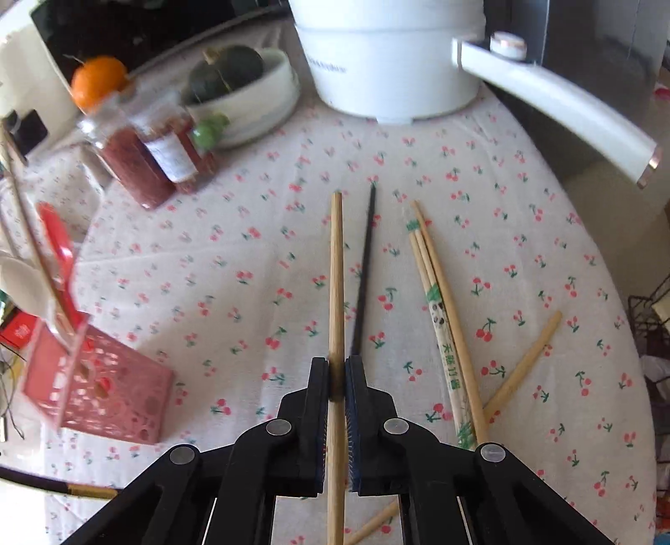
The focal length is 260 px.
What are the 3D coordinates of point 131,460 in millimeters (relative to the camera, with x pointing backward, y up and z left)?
(-187, -151, 174)

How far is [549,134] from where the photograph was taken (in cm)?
42.9

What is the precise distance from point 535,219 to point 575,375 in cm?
14.0

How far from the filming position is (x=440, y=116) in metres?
0.317

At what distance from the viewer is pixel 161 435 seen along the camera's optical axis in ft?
0.645

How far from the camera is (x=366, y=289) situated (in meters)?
0.230

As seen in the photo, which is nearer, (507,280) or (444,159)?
(507,280)

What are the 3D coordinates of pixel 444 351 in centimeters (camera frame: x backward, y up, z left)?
(-18.9, -4.5, -6.9)

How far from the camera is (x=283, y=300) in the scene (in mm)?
238

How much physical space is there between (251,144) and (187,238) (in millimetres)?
145

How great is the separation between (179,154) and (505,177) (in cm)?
33.2

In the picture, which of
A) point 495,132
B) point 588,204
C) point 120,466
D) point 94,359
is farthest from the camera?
point 588,204

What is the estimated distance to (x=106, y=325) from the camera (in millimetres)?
259

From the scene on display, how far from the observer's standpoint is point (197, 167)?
0.989ft

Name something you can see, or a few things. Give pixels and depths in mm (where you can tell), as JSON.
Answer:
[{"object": "pink basket", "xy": [96, 389], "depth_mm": 143}, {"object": "dark squash", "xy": [238, 83], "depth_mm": 298}, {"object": "wooden chopstick", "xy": [336, 272]}, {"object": "short loose stick", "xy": [524, 364], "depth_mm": 176}, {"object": "long handle", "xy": [552, 99], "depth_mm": 174}]

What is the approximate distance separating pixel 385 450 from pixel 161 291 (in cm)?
26.8

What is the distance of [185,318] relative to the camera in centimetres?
24.6

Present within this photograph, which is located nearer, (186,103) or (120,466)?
(120,466)
